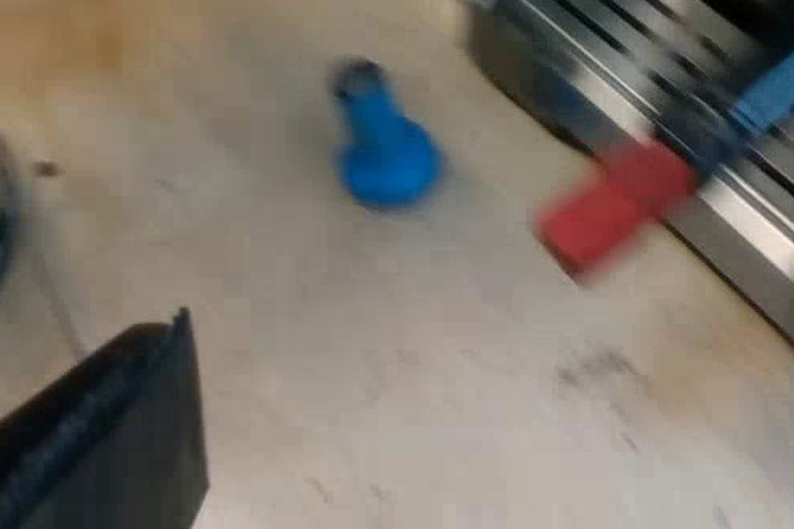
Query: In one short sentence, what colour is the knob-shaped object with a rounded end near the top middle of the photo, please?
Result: The knob-shaped object is blue.
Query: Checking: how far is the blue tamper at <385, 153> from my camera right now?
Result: 18.3 inches
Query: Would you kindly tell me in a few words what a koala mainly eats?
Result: Mainly eucalyptus leaves
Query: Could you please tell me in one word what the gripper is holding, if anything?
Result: Nothing
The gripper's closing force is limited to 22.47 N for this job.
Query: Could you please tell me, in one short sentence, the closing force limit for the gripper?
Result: The closing force limit is 22.47 N.
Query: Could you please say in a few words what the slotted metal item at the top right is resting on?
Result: On the pale, marked surface
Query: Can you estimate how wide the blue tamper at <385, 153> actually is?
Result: 1.7 inches
